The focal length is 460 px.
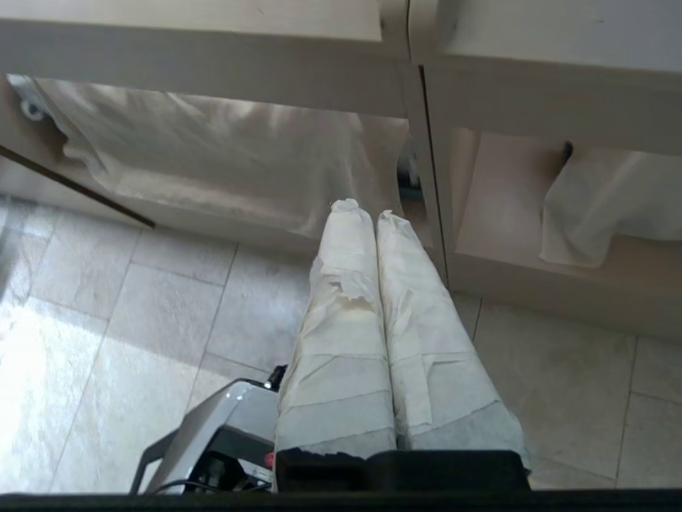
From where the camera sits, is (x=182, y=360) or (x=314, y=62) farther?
(x=182, y=360)

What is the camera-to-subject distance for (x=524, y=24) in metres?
0.24

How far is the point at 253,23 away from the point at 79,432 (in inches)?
51.09

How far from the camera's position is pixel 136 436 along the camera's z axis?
3.858 ft

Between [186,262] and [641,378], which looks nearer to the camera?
[641,378]

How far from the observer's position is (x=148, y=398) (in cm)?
118.0

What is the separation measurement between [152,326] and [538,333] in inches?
37.30

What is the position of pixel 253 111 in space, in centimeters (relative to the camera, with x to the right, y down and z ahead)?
(-12.6, -20.6, 65.7)

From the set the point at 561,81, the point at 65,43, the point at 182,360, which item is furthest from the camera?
the point at 182,360

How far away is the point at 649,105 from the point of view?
0.25m

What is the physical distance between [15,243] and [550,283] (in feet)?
4.81

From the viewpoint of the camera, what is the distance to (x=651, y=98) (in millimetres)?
242

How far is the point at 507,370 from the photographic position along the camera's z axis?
1018mm

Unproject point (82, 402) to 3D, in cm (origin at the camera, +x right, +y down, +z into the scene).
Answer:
(-70.2, 39.6, 123.3)

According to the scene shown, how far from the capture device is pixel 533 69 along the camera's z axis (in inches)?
9.50

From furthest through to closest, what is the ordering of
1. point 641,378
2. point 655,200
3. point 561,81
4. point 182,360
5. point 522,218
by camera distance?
point 182,360 → point 641,378 → point 522,218 → point 655,200 → point 561,81

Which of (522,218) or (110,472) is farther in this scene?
(110,472)

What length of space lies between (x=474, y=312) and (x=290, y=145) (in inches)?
24.00

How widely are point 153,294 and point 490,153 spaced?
0.92m

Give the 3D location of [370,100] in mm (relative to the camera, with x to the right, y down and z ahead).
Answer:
(21, -110, 329)

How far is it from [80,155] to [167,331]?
49.5 cm

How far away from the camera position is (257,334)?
44.22 inches

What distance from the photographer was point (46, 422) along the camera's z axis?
125.8 cm
